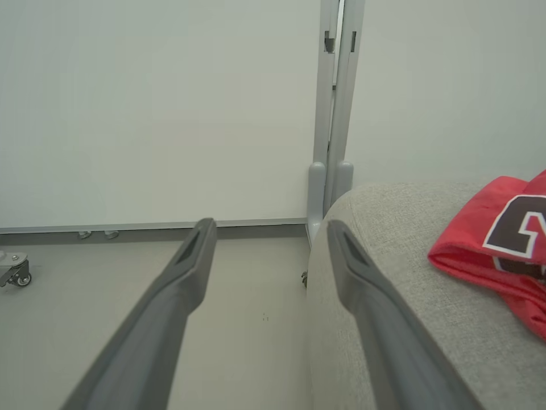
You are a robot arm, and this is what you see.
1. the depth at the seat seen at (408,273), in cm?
It's about 22.9 cm away.
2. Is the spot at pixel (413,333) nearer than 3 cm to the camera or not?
No.
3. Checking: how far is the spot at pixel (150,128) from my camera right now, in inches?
23.5 in or so.
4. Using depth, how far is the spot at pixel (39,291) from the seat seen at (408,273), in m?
I'd say 0.807 m.
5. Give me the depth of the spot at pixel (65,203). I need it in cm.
Looks like 68.7 cm.
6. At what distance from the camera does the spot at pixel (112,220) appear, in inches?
About 28.4 in from the camera.
